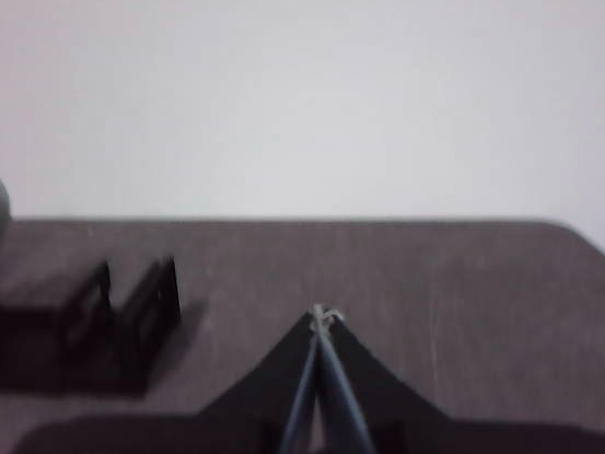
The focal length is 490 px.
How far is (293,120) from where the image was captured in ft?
2.455

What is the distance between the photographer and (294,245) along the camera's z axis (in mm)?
715

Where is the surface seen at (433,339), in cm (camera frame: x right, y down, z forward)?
(13.4, 11.5, 49.7)

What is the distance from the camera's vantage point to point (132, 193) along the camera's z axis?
2.635 ft

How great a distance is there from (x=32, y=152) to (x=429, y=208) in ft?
2.057

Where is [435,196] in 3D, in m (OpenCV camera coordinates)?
(0.215, -0.049, 0.784)

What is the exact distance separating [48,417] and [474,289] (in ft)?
1.496

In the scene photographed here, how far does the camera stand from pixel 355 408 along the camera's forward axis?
0.083 meters

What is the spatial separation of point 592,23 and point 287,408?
78.5cm

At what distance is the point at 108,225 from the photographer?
0.784m

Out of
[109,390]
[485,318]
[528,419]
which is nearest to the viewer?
[528,419]

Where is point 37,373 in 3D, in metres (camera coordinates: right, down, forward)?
(-0.220, 0.122, 0.423)

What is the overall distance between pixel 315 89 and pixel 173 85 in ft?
0.684

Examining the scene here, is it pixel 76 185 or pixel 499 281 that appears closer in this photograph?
pixel 499 281

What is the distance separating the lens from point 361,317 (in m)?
0.537

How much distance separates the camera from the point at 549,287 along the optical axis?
591 mm

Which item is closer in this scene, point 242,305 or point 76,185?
point 242,305

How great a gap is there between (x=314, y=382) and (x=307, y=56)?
0.660 m

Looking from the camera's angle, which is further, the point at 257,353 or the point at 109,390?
the point at 257,353

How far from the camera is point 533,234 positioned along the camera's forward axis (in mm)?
746

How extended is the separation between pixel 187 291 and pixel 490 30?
543mm

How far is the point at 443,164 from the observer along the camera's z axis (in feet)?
2.506

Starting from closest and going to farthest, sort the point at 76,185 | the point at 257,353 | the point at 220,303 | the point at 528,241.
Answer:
the point at 257,353 < the point at 220,303 < the point at 528,241 < the point at 76,185
